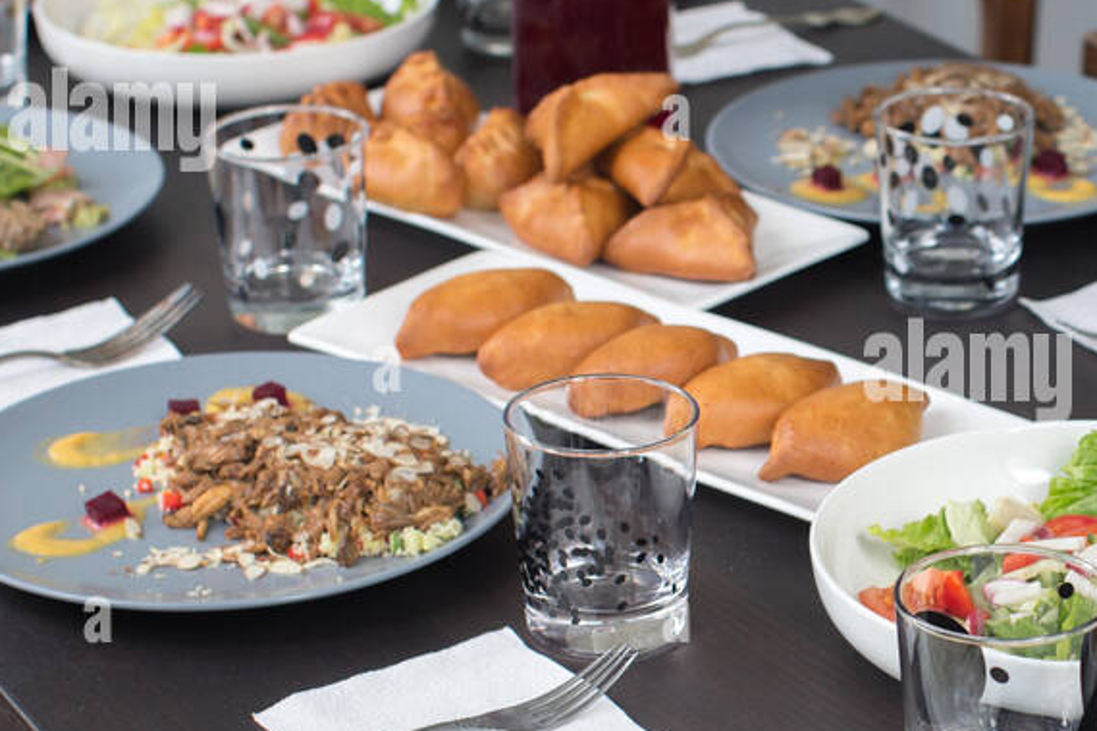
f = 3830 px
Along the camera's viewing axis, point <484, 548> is 1.6 meters out.
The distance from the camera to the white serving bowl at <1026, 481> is 1.6 meters.
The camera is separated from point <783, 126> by 2.1 meters.
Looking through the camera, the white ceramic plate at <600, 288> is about 1.8 meters away.
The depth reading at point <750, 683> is 1.5 meters.
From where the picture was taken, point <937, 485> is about 1.6 meters away.
